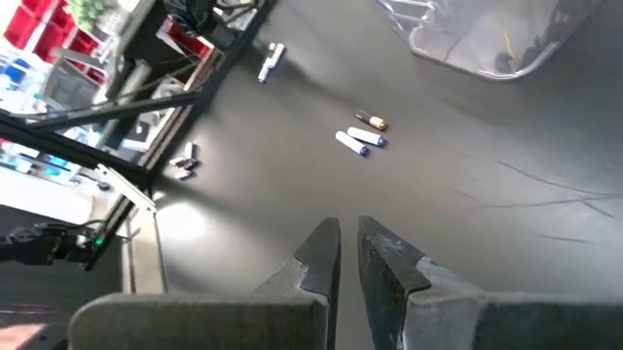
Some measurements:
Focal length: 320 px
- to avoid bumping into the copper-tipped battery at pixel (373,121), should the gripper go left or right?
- Left
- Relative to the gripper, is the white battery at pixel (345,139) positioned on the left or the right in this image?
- Right
